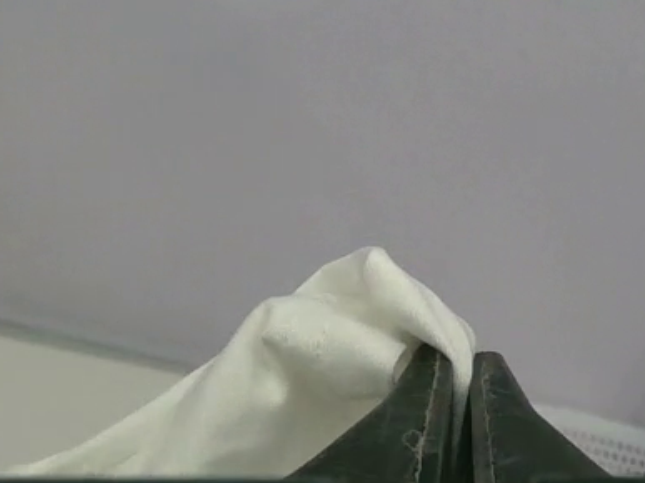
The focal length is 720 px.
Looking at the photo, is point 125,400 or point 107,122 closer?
point 107,122

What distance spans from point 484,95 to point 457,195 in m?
0.100

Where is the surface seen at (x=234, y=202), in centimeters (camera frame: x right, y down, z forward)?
(-8.0, -3.6, 72.2)

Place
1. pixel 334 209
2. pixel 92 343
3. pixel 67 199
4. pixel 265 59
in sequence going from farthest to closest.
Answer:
pixel 92 343, pixel 67 199, pixel 334 209, pixel 265 59

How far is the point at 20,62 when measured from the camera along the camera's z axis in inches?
27.16

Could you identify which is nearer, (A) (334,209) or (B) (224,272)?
(A) (334,209)

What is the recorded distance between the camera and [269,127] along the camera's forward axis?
0.669 meters

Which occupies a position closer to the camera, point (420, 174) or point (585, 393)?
point (420, 174)

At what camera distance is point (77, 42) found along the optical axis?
2.187 feet

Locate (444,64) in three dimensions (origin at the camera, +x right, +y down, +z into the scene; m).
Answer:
(0.102, -0.148, 0.600)

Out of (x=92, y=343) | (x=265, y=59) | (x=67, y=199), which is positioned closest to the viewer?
(x=265, y=59)

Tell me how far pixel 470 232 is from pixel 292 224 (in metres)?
0.173

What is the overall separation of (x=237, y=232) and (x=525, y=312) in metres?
0.300

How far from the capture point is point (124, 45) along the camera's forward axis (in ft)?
2.162

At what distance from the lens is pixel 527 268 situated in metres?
0.690

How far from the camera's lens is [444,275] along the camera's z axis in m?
0.714

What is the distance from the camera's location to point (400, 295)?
0.138 meters

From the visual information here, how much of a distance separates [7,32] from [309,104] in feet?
0.838

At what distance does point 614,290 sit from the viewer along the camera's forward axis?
0.681m

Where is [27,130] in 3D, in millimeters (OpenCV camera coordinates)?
(-261, -99, 728)

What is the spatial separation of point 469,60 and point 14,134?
424 mm

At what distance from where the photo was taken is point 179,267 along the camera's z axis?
77.9 centimetres

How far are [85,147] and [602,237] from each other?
48.8 cm
